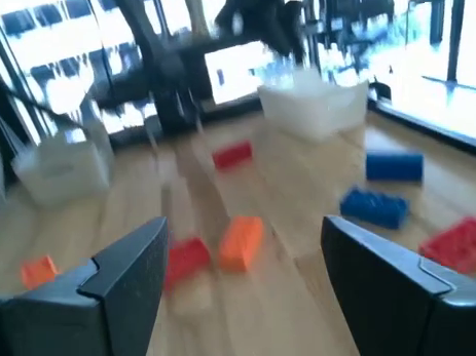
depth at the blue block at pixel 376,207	34.7 cm
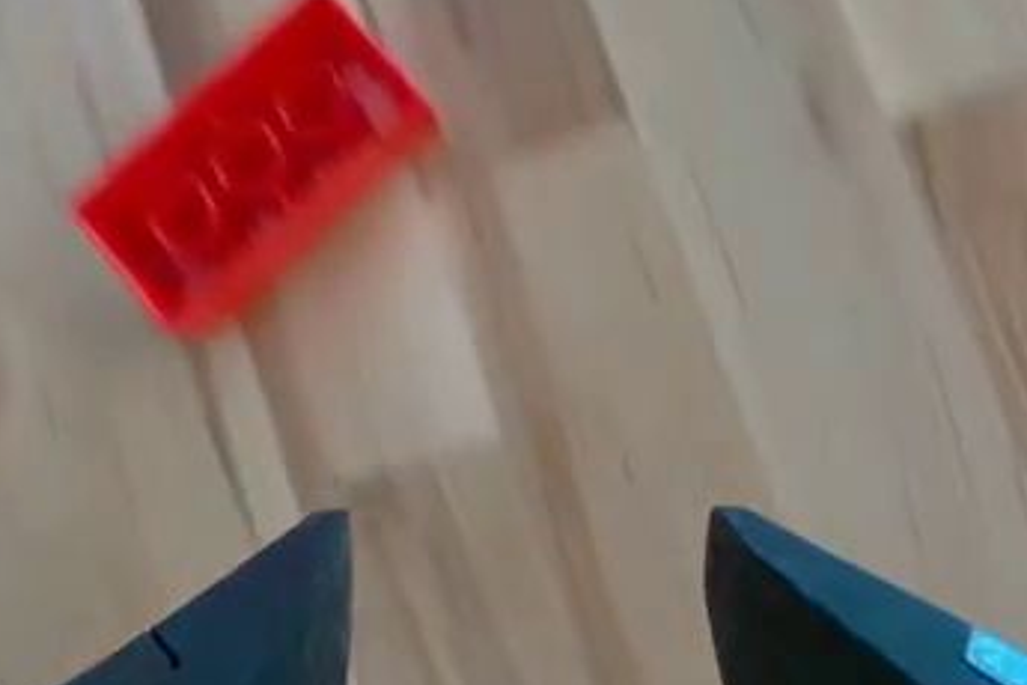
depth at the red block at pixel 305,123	17.7 cm
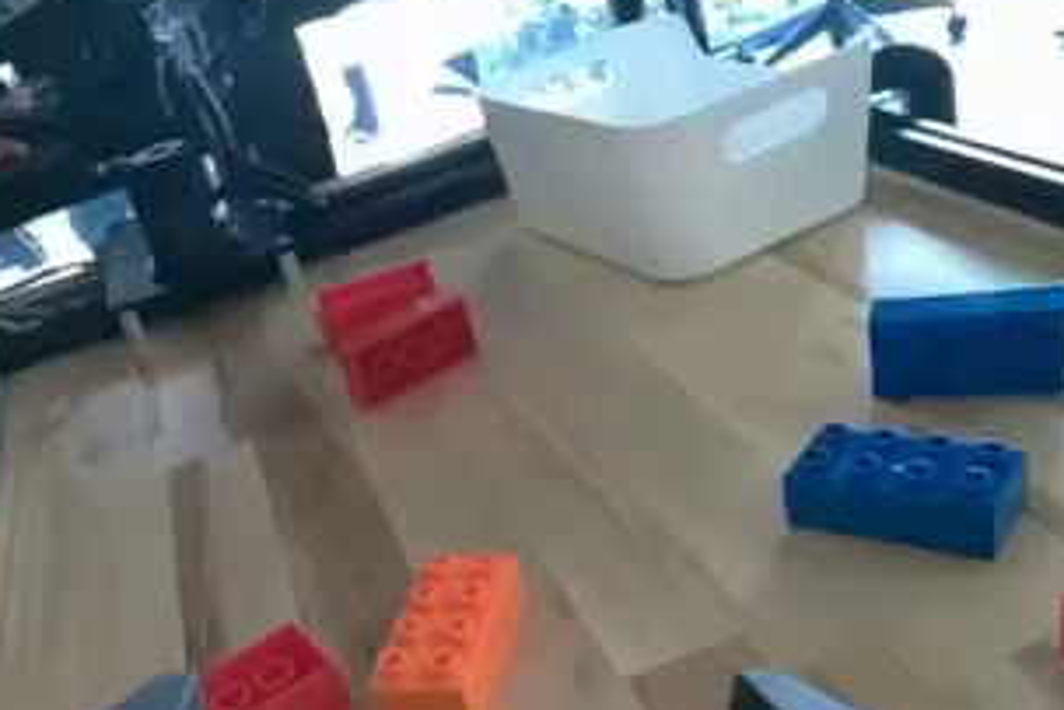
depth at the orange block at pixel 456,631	35.0 cm
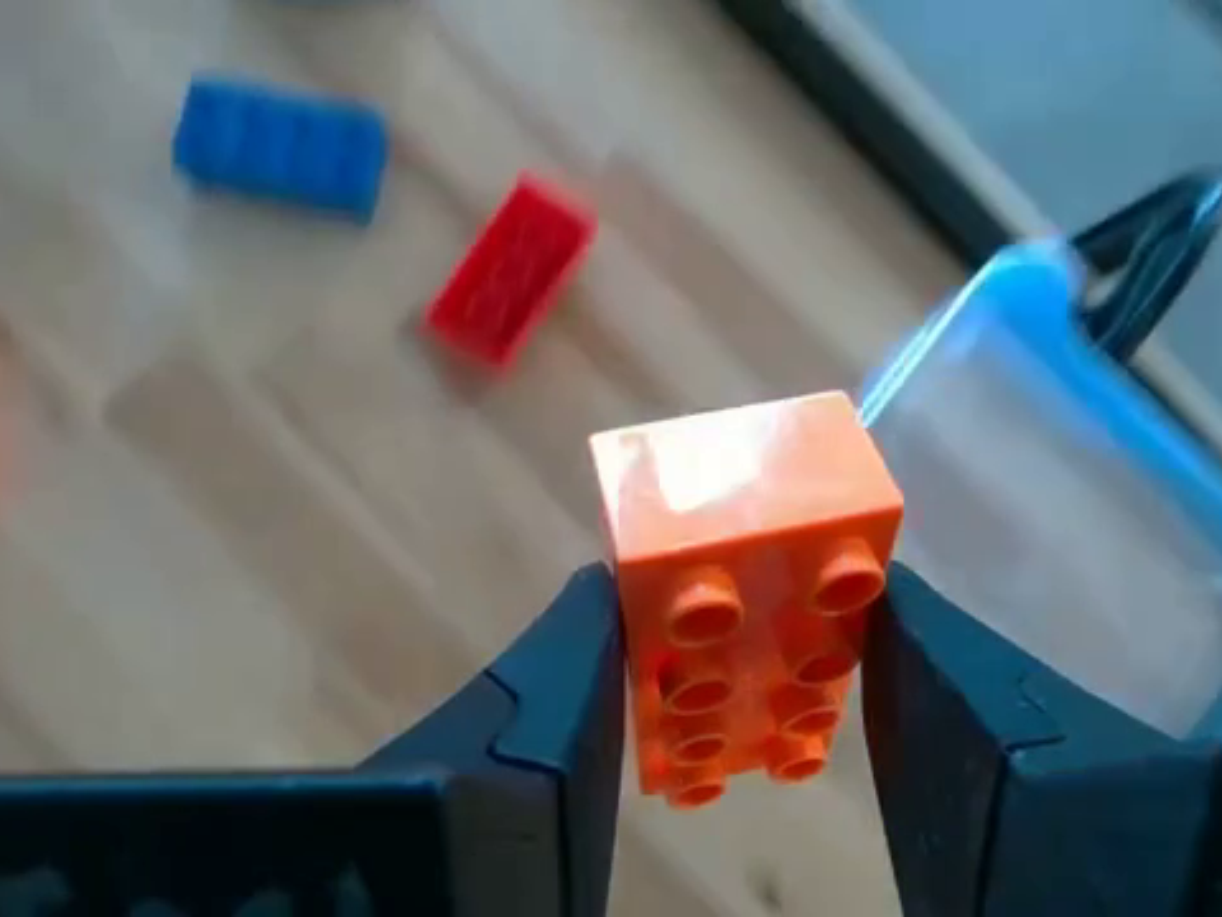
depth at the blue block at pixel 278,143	27.9 cm
